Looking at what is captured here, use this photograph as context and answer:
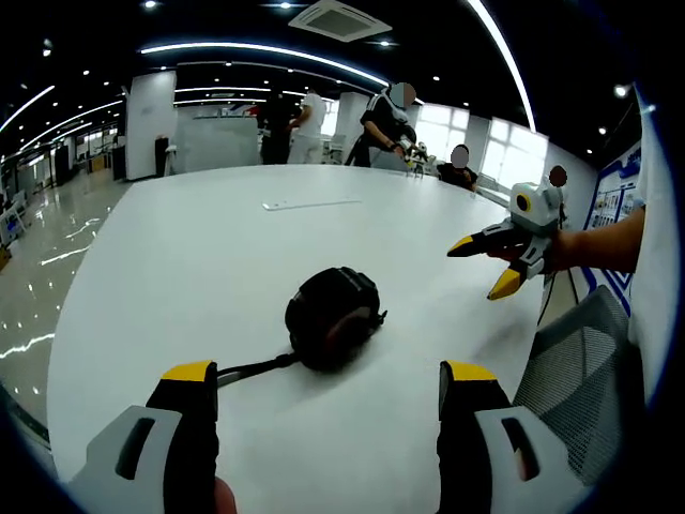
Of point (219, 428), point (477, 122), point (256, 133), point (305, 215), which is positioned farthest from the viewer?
point (477, 122)

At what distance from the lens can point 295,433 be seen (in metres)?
0.144

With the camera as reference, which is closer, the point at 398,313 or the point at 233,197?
the point at 398,313

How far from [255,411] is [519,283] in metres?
0.331

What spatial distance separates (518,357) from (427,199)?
83.8 centimetres

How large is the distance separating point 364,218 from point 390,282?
26.4 centimetres

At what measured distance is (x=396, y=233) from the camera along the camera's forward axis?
0.521 metres

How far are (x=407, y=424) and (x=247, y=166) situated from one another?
1.176m

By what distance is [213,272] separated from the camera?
299 mm

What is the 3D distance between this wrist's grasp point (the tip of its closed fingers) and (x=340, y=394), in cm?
9.4

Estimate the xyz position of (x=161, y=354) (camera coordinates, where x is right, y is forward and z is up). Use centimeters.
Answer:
(-18.6, 16.7, -9.9)

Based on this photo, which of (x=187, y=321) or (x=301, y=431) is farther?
(x=187, y=321)

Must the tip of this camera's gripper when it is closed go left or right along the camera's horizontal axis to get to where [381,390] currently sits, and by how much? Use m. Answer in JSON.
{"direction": "right", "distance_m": 0.039}

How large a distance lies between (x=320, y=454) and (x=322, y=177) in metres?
0.968

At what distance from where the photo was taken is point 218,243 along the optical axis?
368 mm

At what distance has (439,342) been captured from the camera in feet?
0.837

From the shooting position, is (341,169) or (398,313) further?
(341,169)

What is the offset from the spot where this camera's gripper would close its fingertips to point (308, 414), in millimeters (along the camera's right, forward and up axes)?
(-29, 46, -74)

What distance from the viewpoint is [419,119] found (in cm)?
527.7

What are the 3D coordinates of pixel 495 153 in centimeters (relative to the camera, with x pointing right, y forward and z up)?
(380.7, 404.9, 260.7)

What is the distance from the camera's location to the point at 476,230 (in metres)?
0.695

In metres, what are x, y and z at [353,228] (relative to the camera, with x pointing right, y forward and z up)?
(0.035, 0.505, 0.073)

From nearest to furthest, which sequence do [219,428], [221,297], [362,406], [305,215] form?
[219,428] < [362,406] < [221,297] < [305,215]

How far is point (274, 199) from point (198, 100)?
6.427m

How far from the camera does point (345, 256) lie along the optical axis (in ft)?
1.296

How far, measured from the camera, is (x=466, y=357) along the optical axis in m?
0.234

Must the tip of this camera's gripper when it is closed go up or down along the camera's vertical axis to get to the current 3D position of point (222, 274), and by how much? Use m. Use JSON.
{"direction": "up", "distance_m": 0.039}
